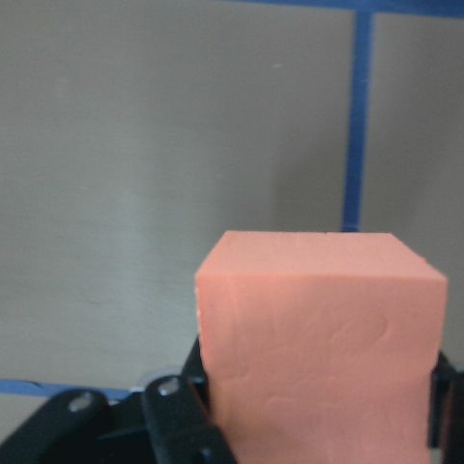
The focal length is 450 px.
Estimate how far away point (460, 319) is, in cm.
27.0
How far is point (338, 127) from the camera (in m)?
0.24
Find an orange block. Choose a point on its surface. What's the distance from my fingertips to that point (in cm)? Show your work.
Where the fingertips would meet: pixel (310, 340), depth ≈ 15.9 cm
Orange block: pixel (320, 324), depth ≈ 11.6 cm
Forward = object depth − fingertip depth = 11.6 − 15.9 = -4.3 cm
Right of the fingertips ≈ 0.0 cm
Down from the fingertips ≈ -1.5 cm
Straight-line distance = √(forward² + right² + down²) = √((-4.3)² + 0.0² + (-1.5)²) = 4.6 cm
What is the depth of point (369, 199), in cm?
25.4
